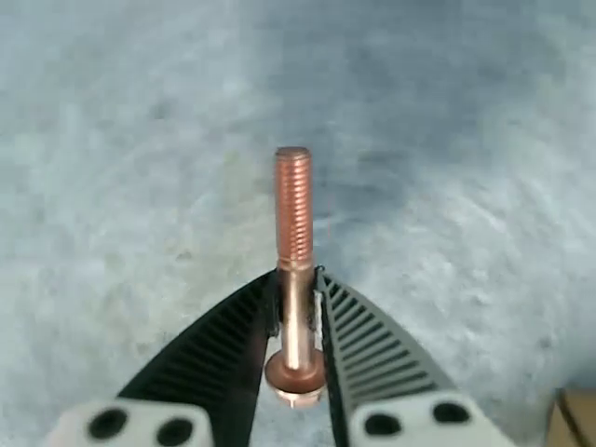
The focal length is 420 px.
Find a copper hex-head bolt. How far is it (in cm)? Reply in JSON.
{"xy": [294, 372], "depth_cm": 12.5}
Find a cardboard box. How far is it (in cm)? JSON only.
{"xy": [572, 428], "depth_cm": 14.2}
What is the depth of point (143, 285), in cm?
14.7
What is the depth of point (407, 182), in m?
0.124
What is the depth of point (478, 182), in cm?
12.3
